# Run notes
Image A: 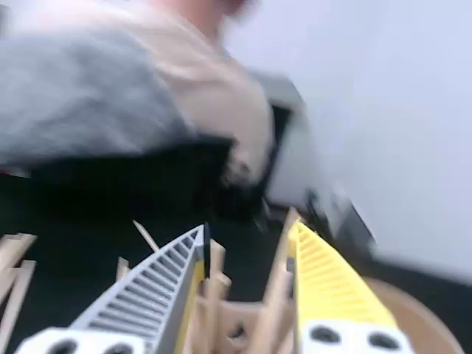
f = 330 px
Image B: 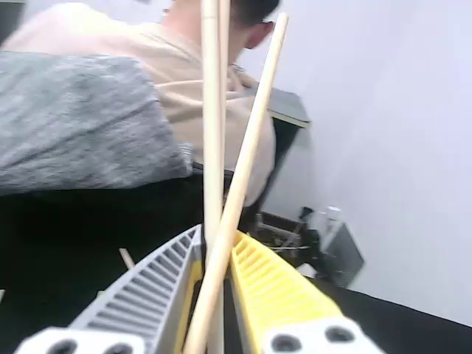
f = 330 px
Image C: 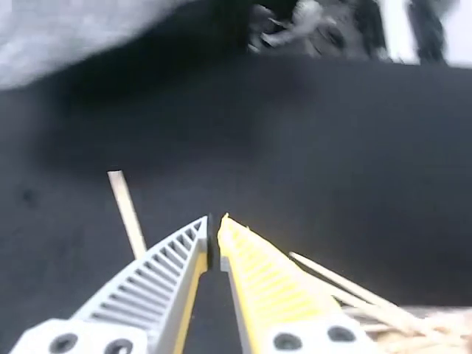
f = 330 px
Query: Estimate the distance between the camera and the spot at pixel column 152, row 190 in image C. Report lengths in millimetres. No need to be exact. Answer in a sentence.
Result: The estimated depth of the spot at pixel column 152, row 190 in image C from the camera is 430 millimeters.
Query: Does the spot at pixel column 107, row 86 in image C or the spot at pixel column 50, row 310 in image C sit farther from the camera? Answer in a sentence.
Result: Measured from the camera, the farther of the spot at pixel column 107, row 86 in image C and the spot at pixel column 50, row 310 in image C is the spot at pixel column 107, row 86 in image C.
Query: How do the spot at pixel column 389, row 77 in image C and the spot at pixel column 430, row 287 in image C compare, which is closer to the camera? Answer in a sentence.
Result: Of the spot at pixel column 430, row 287 in image C and the spot at pixel column 389, row 77 in image C, the one nearer the lens is the spot at pixel column 430, row 287 in image C.
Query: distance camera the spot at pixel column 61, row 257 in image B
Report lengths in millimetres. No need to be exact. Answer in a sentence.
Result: The camera sees the spot at pixel column 61, row 257 in image B at a depth of 442 millimeters.
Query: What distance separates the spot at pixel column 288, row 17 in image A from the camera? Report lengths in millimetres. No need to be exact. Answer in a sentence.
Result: The depth of the spot at pixel column 288, row 17 in image A is 1296 millimeters.
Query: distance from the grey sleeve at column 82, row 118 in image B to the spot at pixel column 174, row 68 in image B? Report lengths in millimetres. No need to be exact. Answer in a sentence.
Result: A straight line from the grey sleeve at column 82, row 118 in image B to the spot at pixel column 174, row 68 in image B would be 188 millimeters long.
